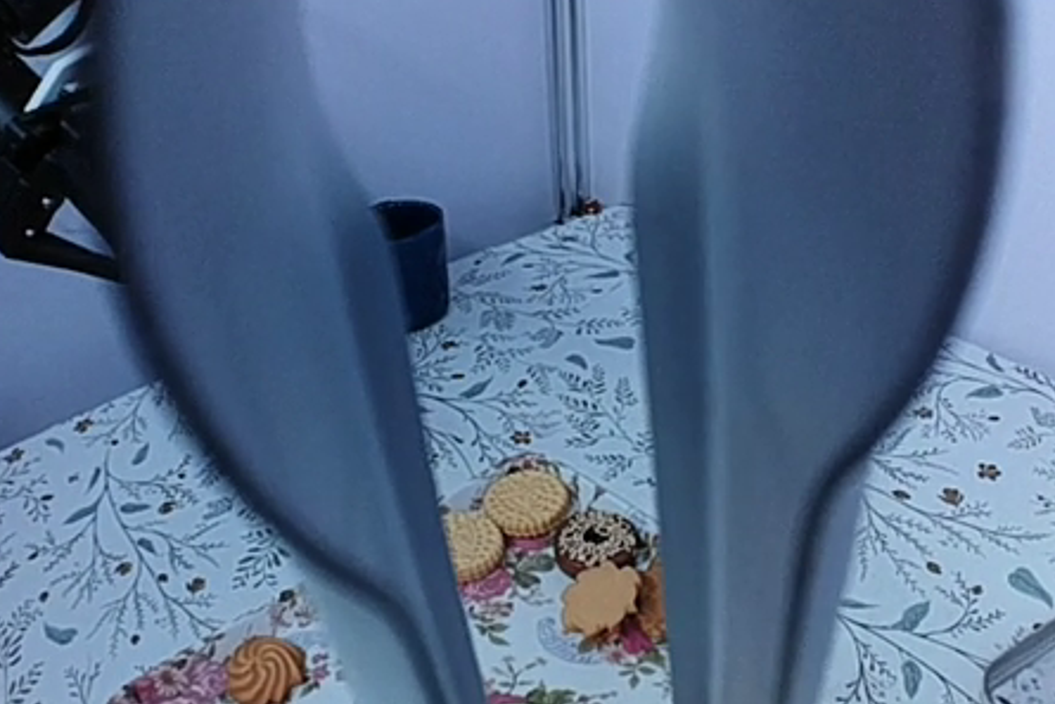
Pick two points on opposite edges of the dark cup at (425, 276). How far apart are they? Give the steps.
Physical size ~ 10.8 cm
Endpoints: (405, 200), (438, 322)
Size in the image = sqrt((438 - 405)**2 + (322 - 200)**2) = 126 px
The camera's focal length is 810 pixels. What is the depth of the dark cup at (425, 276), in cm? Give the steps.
Depth = focal length * physical size / size in the image = 810 * 10.8 / 126 = 69.4 cm
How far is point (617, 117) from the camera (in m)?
0.823
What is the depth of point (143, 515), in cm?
45.8
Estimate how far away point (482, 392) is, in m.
0.569
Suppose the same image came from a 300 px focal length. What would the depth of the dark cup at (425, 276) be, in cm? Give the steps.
Depth = focal length * physical size / size in the image = 300 * 10.8 / 126 = 25.7 cm
